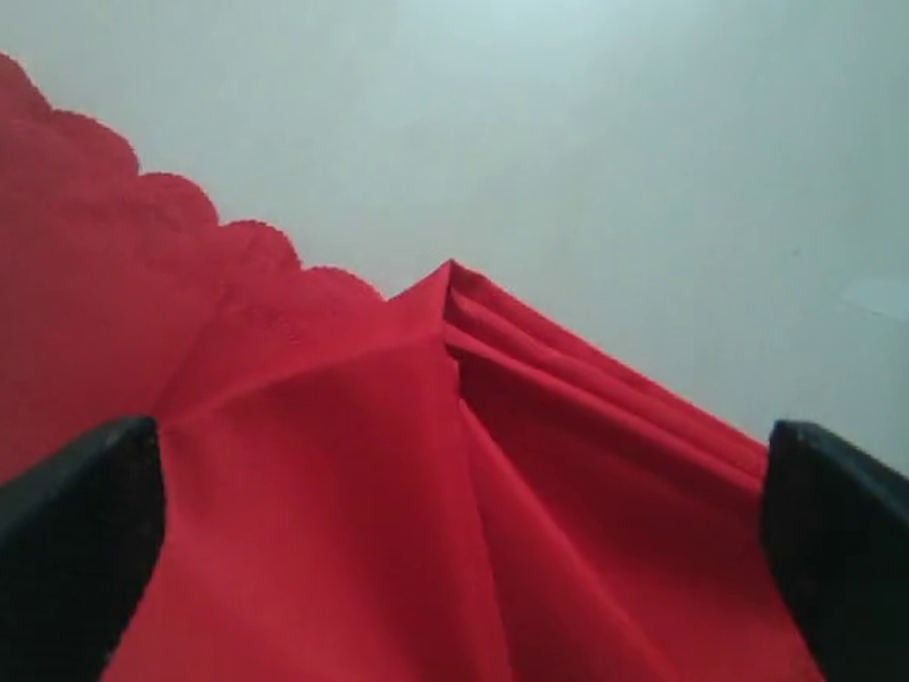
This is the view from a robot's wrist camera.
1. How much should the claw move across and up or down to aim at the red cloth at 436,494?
left by 0.4 inches, then down by 2.7 inches
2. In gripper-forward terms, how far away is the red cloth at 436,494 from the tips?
3.4 inches
